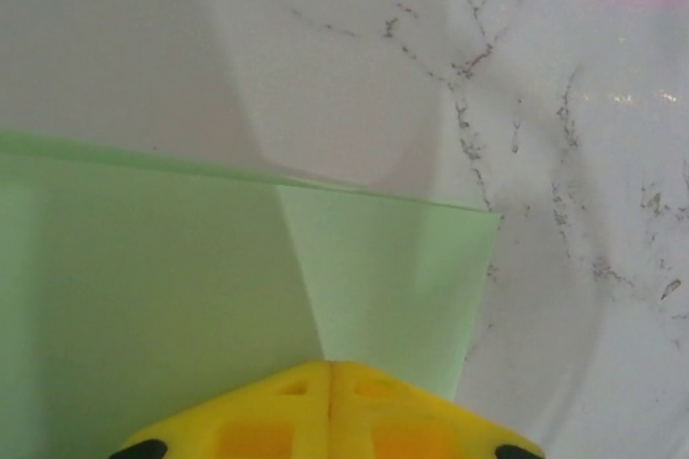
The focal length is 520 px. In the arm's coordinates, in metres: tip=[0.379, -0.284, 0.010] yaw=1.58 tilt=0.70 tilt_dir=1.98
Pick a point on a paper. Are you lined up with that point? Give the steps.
Paper: pixel (158, 298)
Going straight down, the gripper lands at: (330, 389)
Error right in the picture: about -0.031 m
Error up in the picture: about 0.025 m
Picture right, in the arm's axes = (cos(yaw), sin(yaw)) = (cos(1.58), sin(1.58)) = (-0.009, 1.000)
Picture up, in the arm's axes = (-sin(yaw), cos(yaw)) = (-1.000, -0.009)
Move = error right * picture right + error up * picture up = -0.031 * (-0.009, 1.000) + 0.025 * (-1.000, -0.009) = (-0.025, -0.031) m
Target = tip + move = (0.379, -0.284) + (-0.025, -0.031) = (0.354, -0.315) m
Length of the move = sqrt((-0.025)^2 + (-0.031)^2) = 0.040 m
Lined up (within 0.02 m)? 0.040 >= 0.02, so no
